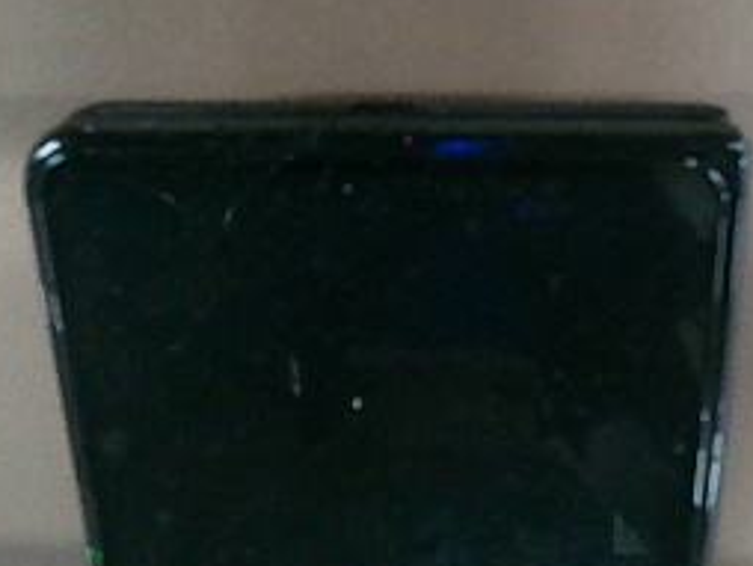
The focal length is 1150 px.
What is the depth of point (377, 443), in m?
0.124
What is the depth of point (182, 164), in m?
0.113
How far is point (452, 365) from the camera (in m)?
0.120
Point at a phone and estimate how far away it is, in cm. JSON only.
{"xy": [395, 351], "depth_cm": 12.0}
